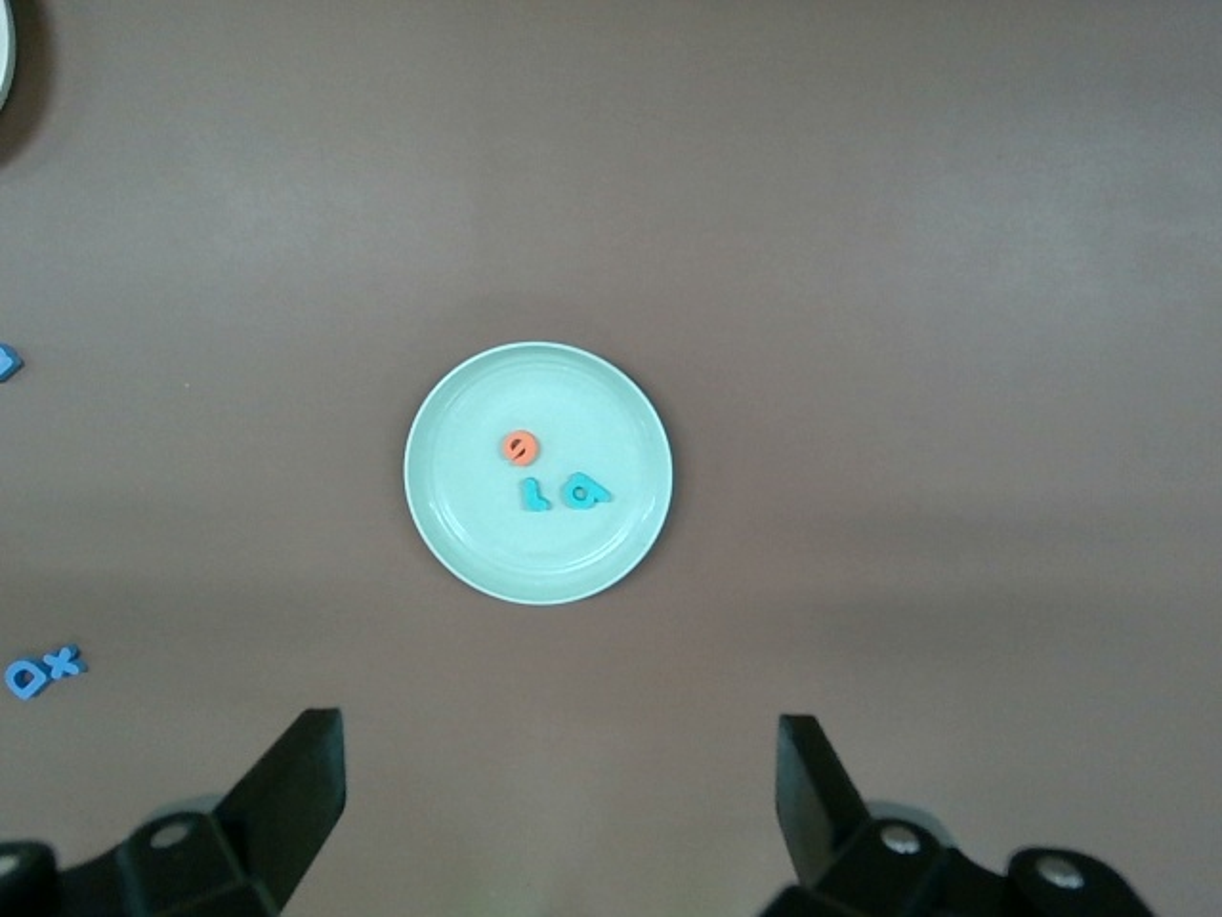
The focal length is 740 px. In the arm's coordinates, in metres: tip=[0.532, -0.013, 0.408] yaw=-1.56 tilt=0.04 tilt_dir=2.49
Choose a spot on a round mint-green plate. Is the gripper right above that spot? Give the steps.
Round mint-green plate: at (461, 518)
Where the gripper would land: (609, 462)
Offset right in the image ≈ -0.115 m
Offset up in the image ≈ -0.044 m
Image right, in the arm's axes = (cos(yaw), sin(yaw)) = (cos(-1.56), sin(-1.56)) = (0.011, -1.000)
Image up, in the arm's axes = (-sin(yaw), cos(yaw)) = (1.000, 0.011)
Move = offset right × image right + offset up × image up = -0.115 × (0.011, -1.000) + (-0.044) × (1.000, 0.011) = (-0.045, 0.115) m
Target = tip + move = (0.532, -0.013) + (-0.045, 0.115) = (0.487, 0.102) m
Length of the move = √((-0.045)² + 0.115²) = 0.123 m
Lined up (within 0.02 m)? 0.123 ≥ 0.02, so no
